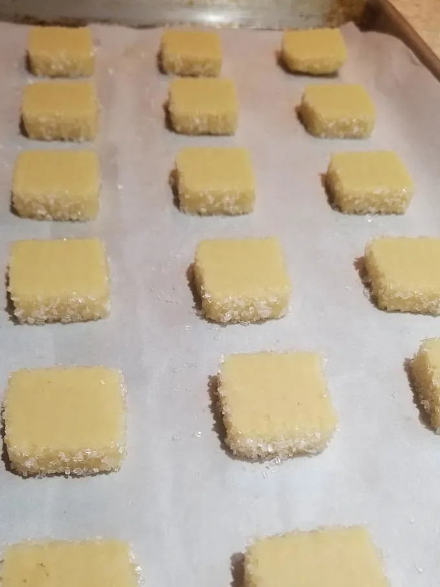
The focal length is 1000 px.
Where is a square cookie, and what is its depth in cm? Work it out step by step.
Position in the image: (65, 420)
Edge pixels: (5, 426), (124, 415)
Span in pixels = √((124 − 5)² + (426 − 415)²) = 120 px
Physical span ≈ 4.0 cm
Distance from the camera = focal length × physical span ÷ span in pixels = 1000 × 4.0 ÷ 120 = 33.3 cm
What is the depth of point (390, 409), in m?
0.358
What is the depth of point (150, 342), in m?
0.369
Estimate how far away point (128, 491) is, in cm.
33.2
